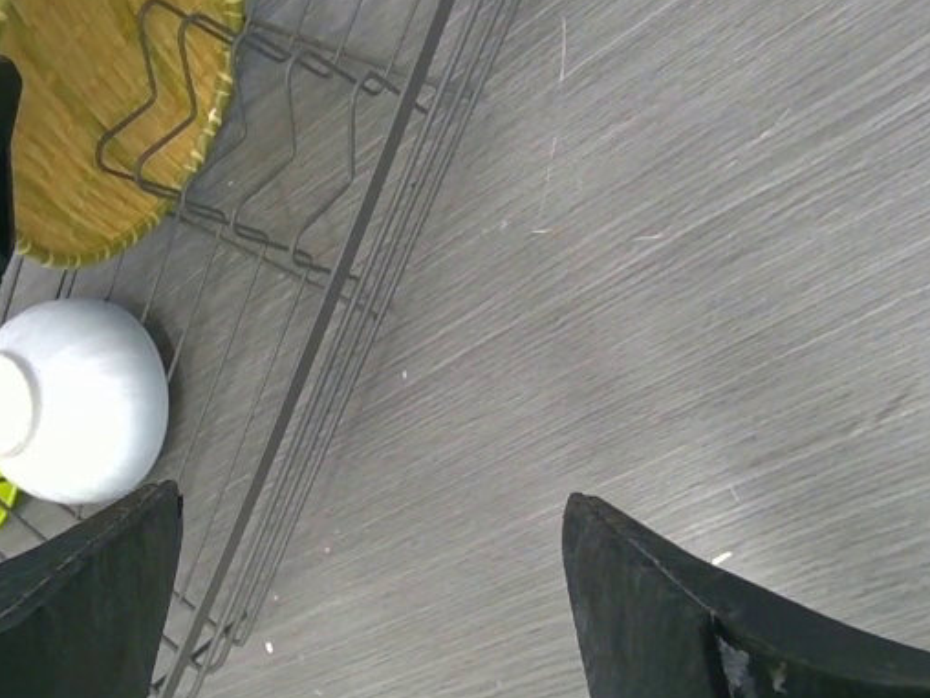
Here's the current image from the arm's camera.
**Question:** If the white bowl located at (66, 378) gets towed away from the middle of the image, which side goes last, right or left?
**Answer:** Right.

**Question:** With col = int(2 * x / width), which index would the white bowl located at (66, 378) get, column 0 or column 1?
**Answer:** Column 0.

